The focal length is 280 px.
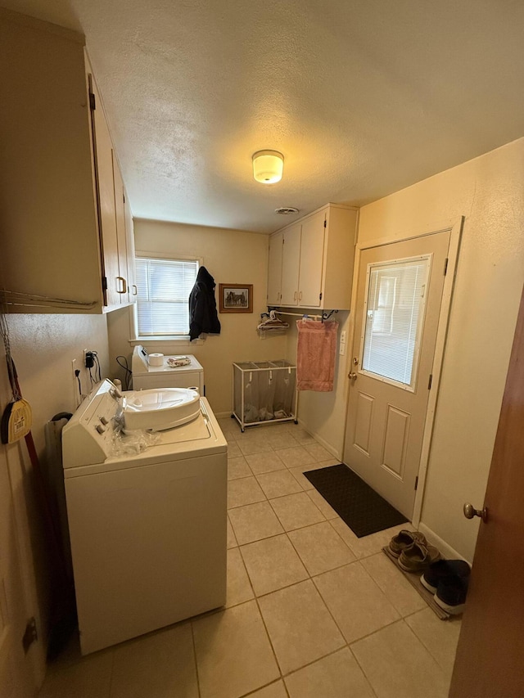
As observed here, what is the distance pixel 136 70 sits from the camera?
1.03 meters

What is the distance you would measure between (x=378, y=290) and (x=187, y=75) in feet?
5.97

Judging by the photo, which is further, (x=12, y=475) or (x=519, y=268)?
(x=519, y=268)

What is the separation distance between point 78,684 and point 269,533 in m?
1.12

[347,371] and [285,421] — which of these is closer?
[347,371]

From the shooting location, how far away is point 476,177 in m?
1.55

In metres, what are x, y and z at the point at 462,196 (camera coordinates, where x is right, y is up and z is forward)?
(1.17, 0.89, 1.63)

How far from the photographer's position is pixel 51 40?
825 mm

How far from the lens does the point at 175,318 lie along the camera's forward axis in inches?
134

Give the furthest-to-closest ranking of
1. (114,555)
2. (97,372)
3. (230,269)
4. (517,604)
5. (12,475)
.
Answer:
(230,269) → (97,372) → (114,555) → (12,475) → (517,604)

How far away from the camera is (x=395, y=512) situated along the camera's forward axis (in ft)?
6.97

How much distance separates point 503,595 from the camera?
796 millimetres

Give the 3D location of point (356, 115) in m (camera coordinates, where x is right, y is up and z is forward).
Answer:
(0.42, 1.04, 1.24)

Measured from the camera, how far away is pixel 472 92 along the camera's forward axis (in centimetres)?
107

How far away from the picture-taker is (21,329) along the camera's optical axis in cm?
105

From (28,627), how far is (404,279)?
2657mm

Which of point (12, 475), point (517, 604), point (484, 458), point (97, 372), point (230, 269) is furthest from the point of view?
point (230, 269)

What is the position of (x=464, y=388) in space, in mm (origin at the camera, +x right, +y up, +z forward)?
(1198, -232, 1639)

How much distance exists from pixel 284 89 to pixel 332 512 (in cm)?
253

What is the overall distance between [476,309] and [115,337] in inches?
127

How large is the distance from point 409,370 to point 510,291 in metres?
0.76

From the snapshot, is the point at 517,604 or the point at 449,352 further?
the point at 449,352

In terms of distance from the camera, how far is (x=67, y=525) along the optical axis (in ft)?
4.43
